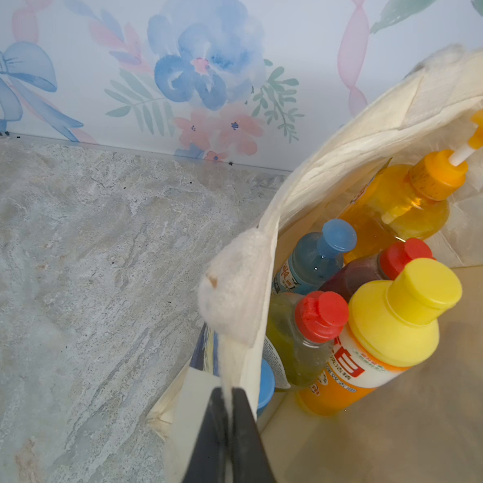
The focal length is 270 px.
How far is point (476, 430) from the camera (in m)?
0.232
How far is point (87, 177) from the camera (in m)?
0.419
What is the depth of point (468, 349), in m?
0.260
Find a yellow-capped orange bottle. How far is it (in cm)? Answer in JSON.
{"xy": [399, 209], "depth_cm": 24.5}
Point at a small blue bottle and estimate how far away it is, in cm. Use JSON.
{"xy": [315, 261], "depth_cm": 26.6}
